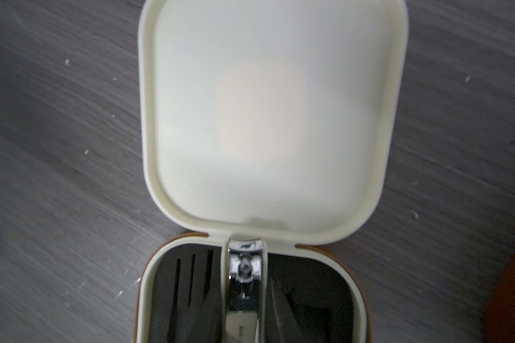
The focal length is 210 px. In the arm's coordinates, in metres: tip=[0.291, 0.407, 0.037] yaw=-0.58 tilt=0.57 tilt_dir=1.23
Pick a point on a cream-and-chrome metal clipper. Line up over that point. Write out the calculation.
Cream-and-chrome metal clipper: at (243, 273)
Going straight down, the gripper lands at: (252, 289)
Error right in the image ~ 0.000 m
Error up in the image ~ 0.013 m
Image right, in the arm's axes = (cos(yaw), sin(yaw)) = (cos(-0.58), sin(-0.58)) = (0.836, -0.548)
Image up, in the arm's axes = (-sin(yaw), cos(yaw)) = (0.548, 0.836)
Move = error right * image right + error up * image up = 0.000 * (0.836, -0.548) + 0.013 * (0.548, 0.836) = (0.007, 0.011) m
Target = tip + move = (0.291, 0.407) + (0.007, 0.011) = (0.298, 0.418) m
Length of the move = sqrt(0.007**2 + 0.011**2) = 0.013 m
Lined up before moving (within 0.02 m)? 0.013 < 0.02, so yes
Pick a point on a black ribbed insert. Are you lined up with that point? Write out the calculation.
Black ribbed insert: at (169, 305)
Going straight down, the gripper lands at: (252, 289)
Error right in the image ~ -0.048 m
Error up in the image ~ -0.017 m
Image right, in the arm's axes = (cos(yaw), sin(yaw)) = (cos(-0.58), sin(-0.58)) = (0.836, -0.548)
Image up, in the arm's axes = (-sin(yaw), cos(yaw)) = (0.548, 0.836)
Move = error right * image right + error up * image up = -0.048 * (0.836, -0.548) + (-0.017) * (0.548, 0.836) = (-0.049, 0.012) m
Target = tip + move = (0.291, 0.407) + (-0.049, 0.012) = (0.242, 0.419) m
Length of the move = sqrt((-0.049)**2 + 0.012**2) = 0.050 m
Lined up (within 0.02 m)? 0.050 >= 0.02, so no
